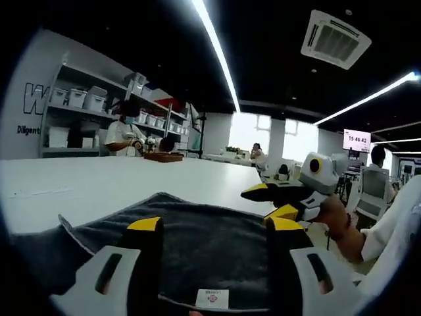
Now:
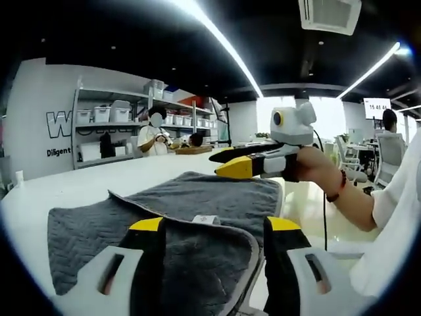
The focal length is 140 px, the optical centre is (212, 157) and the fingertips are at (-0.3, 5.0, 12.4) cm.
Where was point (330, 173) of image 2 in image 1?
[340, 216]
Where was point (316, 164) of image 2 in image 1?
[333, 209]
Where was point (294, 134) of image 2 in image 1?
[328, 184]
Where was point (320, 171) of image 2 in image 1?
[334, 214]
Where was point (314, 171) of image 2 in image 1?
[329, 215]
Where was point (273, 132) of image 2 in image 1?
[307, 177]
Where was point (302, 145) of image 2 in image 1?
[330, 194]
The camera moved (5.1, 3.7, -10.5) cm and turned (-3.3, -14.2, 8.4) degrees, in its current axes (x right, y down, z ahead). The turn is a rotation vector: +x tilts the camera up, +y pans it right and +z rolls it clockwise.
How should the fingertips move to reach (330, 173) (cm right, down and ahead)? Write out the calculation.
Same point in image 1: (340, 216)
Lens distortion: too large to triangulate
Estimated depth ≈ 17.8 cm
Right of the camera ≈ 20.6 cm
Down from the camera ≈ 2.8 cm
From the fingertips = (right, down, depth) − fingertips = (20.6, 2.8, 17.8) − (-0.3, 5.0, 12.4) = (20.9, -2.2, 5.4) cm
Would the fingertips close on that exact spot? no
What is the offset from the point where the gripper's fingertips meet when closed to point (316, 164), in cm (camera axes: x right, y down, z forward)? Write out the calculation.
Same point in image 1: (333, 209)
Lens distortion: too large to triangulate
Estimated depth ≈ 18.8 cm
Right of the camera ≈ 17.6 cm
Down from the camera ≈ 1.2 cm
From the fingertips = (right, down, depth) − fingertips = (17.6, 1.2, 18.8) − (-0.3, 5.0, 12.4) = (17.9, -3.8, 6.4) cm
Would the fingertips close on that exact spot? no
